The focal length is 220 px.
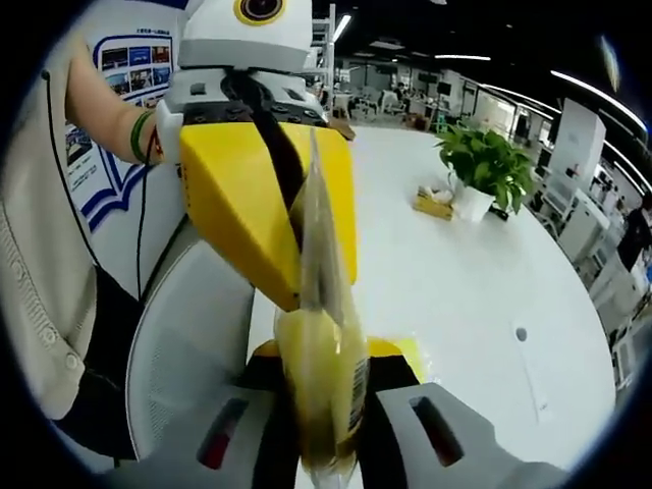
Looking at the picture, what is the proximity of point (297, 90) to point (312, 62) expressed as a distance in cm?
230.2

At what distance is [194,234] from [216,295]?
5.909ft

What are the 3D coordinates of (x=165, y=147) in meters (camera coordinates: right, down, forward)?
(-0.065, -0.038, 0.062)

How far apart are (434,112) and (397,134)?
457.5 centimetres

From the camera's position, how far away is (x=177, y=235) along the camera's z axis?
1.767 m

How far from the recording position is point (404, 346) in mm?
312

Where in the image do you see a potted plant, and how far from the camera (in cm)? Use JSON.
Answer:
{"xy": [481, 173], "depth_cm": 44.5}

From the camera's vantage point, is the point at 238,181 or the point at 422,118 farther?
the point at 422,118

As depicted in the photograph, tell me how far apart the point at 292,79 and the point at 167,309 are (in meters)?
0.338

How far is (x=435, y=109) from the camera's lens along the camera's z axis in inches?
172.86

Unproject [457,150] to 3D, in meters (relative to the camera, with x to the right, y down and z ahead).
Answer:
(0.398, -0.278, 0.527)

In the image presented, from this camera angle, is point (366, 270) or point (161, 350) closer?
point (161, 350)

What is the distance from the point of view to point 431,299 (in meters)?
0.424

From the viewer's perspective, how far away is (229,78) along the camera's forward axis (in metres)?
0.084

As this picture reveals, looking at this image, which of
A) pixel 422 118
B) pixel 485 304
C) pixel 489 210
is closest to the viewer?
pixel 485 304

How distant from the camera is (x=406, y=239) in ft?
1.853

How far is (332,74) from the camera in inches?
63.38

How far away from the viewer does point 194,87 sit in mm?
67
